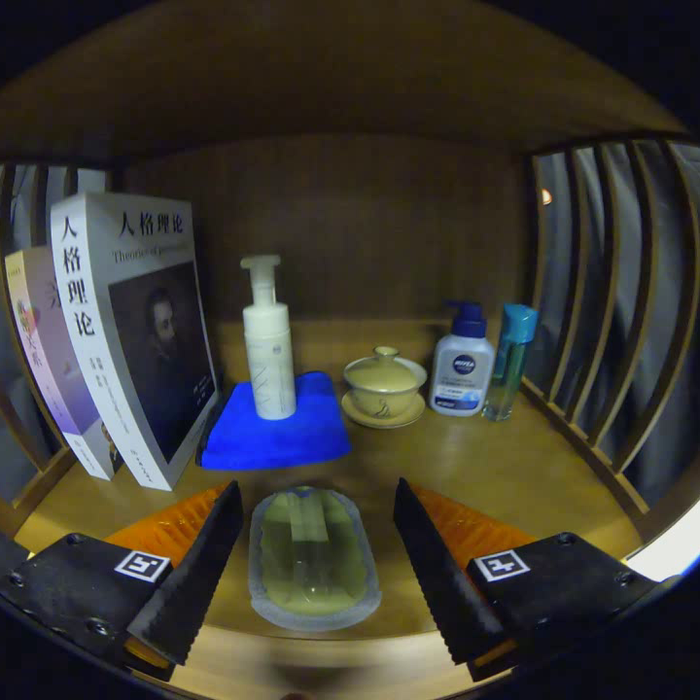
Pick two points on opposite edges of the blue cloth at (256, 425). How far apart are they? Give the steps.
Physical size ≈ 12.7 cm
Edge pixels: (210, 433), (341, 413)
Size in the image = √((341 − 210)² + (433 − 413)²) = 133 px
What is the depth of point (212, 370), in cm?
35.3
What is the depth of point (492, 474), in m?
0.24
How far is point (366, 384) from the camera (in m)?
0.29
